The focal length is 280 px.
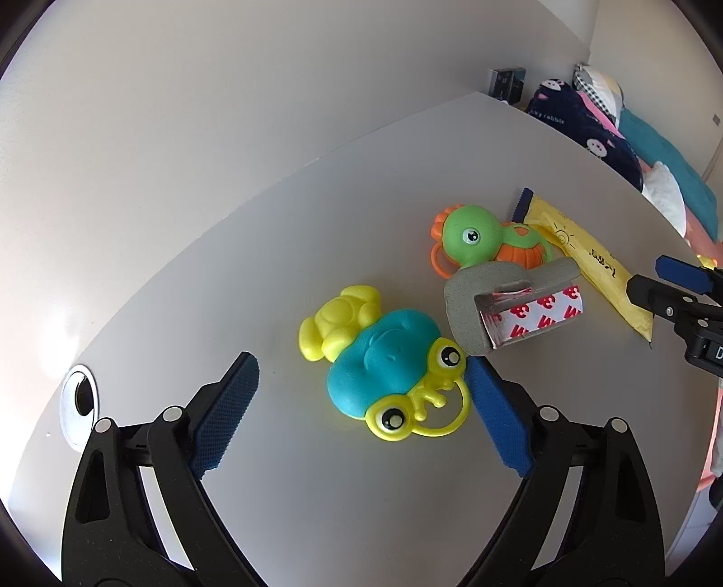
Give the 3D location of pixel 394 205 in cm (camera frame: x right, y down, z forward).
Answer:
(2.2, -5.6, 18.5)

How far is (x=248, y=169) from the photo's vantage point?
0.174 meters

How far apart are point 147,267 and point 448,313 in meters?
0.189

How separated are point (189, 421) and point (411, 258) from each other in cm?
13.9

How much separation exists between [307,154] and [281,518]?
242 millimetres

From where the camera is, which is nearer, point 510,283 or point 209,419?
point 209,419

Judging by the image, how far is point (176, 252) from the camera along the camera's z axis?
6.52 inches

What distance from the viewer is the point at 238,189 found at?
7.01 inches

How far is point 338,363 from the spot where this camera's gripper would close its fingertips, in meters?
0.024

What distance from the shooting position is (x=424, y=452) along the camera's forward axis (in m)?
0.109

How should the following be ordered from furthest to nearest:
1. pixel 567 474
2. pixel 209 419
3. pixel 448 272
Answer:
1. pixel 448 272
2. pixel 209 419
3. pixel 567 474

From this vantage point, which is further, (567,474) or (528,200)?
(528,200)

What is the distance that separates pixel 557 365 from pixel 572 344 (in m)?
0.019

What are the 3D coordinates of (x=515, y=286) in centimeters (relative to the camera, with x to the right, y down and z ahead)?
(5.8, -0.1, 9.5)

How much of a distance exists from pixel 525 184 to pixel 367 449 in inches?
9.26

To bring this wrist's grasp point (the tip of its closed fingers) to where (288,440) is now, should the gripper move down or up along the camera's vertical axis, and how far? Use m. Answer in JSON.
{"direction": "down", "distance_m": 0.035}

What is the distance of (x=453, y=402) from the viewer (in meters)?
0.119

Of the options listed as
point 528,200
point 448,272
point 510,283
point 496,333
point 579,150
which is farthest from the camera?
point 579,150

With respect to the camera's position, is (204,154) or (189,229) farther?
(189,229)

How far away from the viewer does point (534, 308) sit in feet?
0.397

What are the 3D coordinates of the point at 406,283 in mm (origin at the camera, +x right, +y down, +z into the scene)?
(24, -2, 154)

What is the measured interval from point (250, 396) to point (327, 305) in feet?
0.184

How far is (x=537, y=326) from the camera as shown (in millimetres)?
120

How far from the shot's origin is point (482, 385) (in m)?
0.093

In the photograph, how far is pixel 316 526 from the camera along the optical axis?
9.0 cm

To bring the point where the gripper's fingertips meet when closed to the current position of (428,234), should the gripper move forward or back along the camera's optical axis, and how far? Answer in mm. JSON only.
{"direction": "forward", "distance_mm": 41}

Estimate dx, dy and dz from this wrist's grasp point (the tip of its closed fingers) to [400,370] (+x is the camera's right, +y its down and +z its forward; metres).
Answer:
(0.014, -0.004, -0.030)
